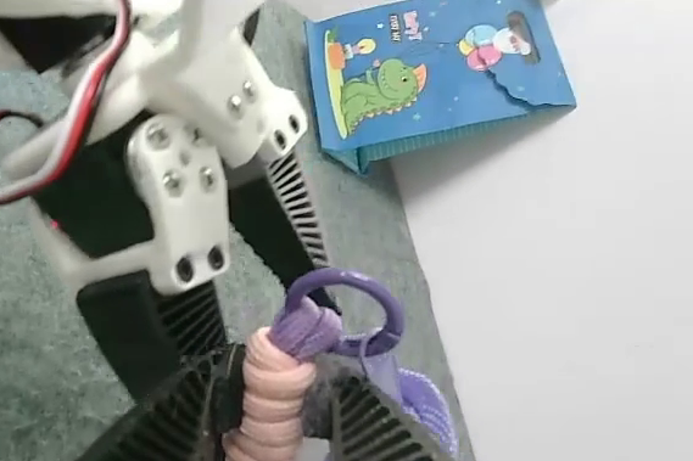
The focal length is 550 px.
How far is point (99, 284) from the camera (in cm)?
13.2
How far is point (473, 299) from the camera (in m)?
0.60
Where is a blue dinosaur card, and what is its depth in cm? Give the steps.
Position in the image: (420, 72)
Edge pixels: (315, 104), (549, 30)
Span in pixels = sqrt((549 - 315)^2 + (104 - 30)^2) = 245 px
Physical span: about 26.8 cm
Distance = focal length * physical span / span in pixels = 550 * 26.8 / 245 = 60.2 cm
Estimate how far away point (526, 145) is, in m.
0.60
